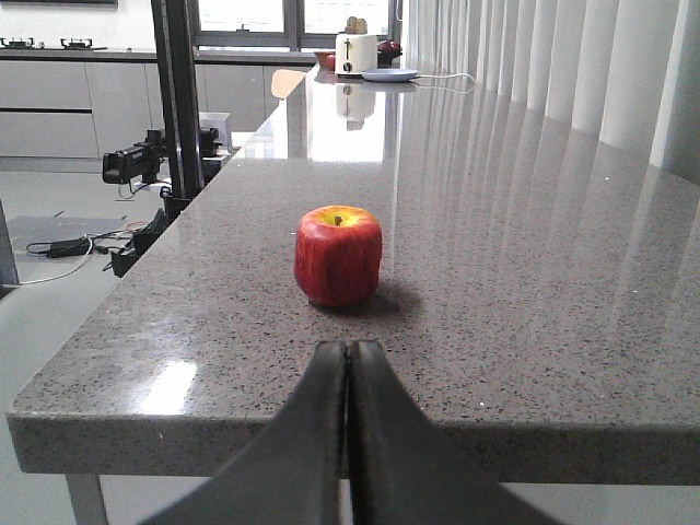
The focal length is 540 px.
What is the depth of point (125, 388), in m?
0.304
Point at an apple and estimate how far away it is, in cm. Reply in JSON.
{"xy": [337, 255], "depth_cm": 36.4}
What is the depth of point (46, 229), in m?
3.031
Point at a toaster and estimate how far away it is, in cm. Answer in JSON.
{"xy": [358, 51], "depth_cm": 222.9}
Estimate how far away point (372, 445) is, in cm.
7.8
